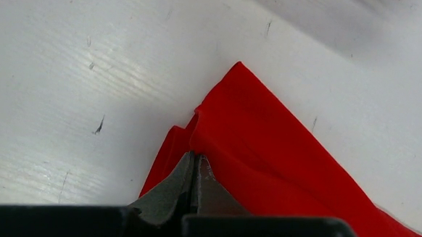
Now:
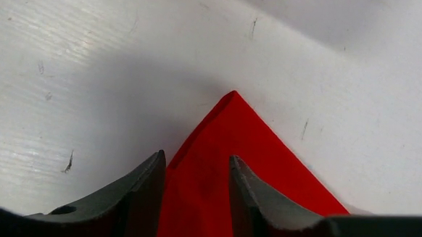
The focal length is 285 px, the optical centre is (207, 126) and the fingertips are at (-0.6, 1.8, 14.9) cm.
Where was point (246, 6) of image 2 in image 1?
[262, 9]
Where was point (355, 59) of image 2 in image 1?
[362, 66]
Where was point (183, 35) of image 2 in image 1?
[207, 28]
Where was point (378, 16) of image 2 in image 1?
[382, 30]
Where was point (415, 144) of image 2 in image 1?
out of view
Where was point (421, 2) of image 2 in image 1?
out of view
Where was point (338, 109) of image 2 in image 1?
[346, 110]
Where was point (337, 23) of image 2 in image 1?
[344, 32]
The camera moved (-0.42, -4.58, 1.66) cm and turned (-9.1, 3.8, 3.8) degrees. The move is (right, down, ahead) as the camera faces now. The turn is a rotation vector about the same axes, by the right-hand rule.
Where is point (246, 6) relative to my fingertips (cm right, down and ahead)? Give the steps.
In image 1: (262, 9)
Lens distortion: small
Corrected for the turn = (262, 9) rotated by (9.1, -3.8, -3.8) degrees = (236, -50)
Shift in y = -50 - 6 = -56 px
Pixels from centre = -50 - 126 = -176 px
Depth = (focal length * move down - pixels from centre * move ahead) / shift = (285 * (-4.58) - (-176) * 1.66) / (-56) = (-1305.3 - (-292.16)) / (-56) = -1013.14 / (-56) = 18.1 cm
Right of the camera = (x - centre x) * depth / focal length = (246 - 207) * 18.1 / 285 = 2.5 cm
Down from the camera = (y - centre y) * depth / focal length = (6 - 126) * 18.1 / 285 = -7.6 cm
From the fingertips = (right, down, depth) - fingertips = (2.5, -7.6, 18.1) - (-0.6, 1.8, 14.9) = (3.1, -9.4, 3.2) cm
Would closing now pinch that exact spot? no
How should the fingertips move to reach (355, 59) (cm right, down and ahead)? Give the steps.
In image 1: (362, 66)
Lens distortion: small
Corrected for the turn = (362, 66) rotated by (9.1, -3.8, -3.8) degrees = (339, 10)
Shift in y = 10 - 59 = -49 px
Pixels from centre = 10 - 126 = -116 px
Depth = (focal length * move down - pixels from centre * move ahead) / shift = (285 * (-4.58) - (-116) * 1.66) / (-49) = (-1305.3 - (-192.56)) / (-49) = -1112.74 / (-49) = 22.7 cm
Right of the camera: about 11.9 cm
Down from the camera: about -5.5 cm
From the fingertips = (right, down, depth) - fingertips = (11.9, -5.5, 22.7) - (-0.6, 1.8, 14.9) = (12.5, -7.3, 7.8) cm
Would closing now pinch that exact spot? no
